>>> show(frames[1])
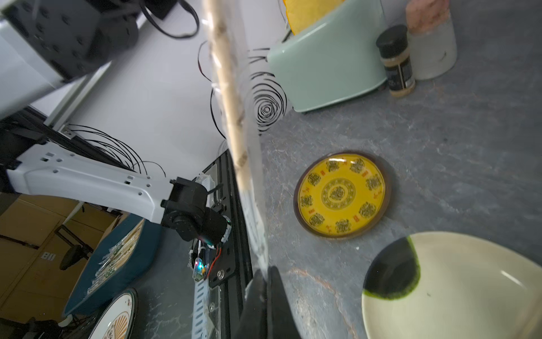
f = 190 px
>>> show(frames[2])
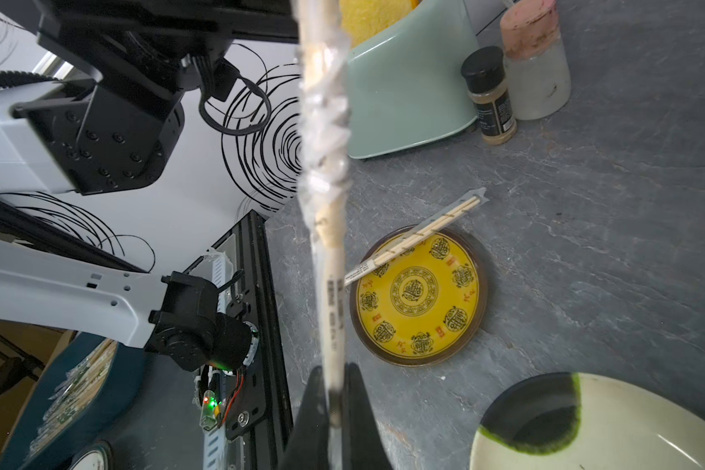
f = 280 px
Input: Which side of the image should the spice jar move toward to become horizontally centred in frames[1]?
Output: left
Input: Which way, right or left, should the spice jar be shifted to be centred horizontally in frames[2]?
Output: left
